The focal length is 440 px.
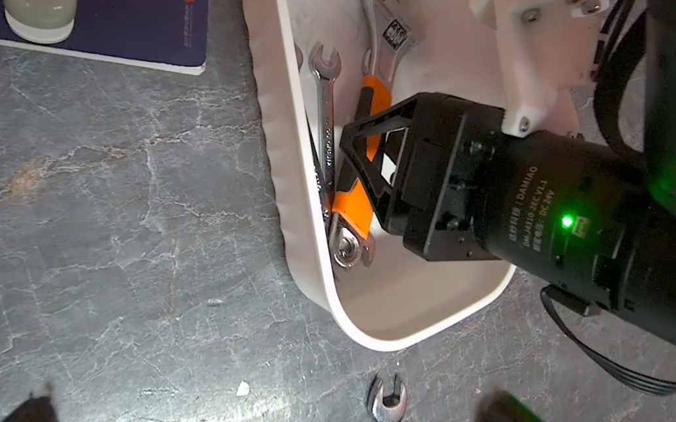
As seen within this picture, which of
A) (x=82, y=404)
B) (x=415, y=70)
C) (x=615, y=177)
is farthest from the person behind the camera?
(x=415, y=70)

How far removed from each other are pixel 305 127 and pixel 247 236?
87mm

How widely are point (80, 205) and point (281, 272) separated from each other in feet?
0.423

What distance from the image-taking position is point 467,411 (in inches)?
15.72

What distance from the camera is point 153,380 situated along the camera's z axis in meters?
0.243

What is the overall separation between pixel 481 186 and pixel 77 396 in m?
0.224

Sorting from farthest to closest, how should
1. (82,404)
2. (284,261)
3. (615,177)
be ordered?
(284,261) → (82,404) → (615,177)

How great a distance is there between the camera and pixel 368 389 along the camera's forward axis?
33.6 centimetres

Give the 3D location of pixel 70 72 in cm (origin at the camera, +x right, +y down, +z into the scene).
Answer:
(-14.0, -6.8, 20.6)

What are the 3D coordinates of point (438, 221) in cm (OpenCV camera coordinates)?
(4.2, 0.3, 20.4)

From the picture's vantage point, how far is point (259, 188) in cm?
27.5

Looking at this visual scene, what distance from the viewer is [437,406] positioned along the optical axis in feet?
1.241

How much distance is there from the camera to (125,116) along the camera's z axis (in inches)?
8.82

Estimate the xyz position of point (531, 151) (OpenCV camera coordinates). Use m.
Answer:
(0.080, -0.025, 0.200)

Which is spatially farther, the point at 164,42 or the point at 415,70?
the point at 415,70

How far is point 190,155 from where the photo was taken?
24.8cm

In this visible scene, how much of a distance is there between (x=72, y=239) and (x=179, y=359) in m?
0.090

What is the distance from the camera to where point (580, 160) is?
189mm

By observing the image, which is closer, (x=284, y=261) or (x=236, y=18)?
(x=236, y=18)

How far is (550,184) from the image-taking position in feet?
0.618

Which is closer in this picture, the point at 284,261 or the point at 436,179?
the point at 436,179

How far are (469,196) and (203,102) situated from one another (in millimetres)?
154

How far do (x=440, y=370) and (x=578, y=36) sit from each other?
0.847 ft
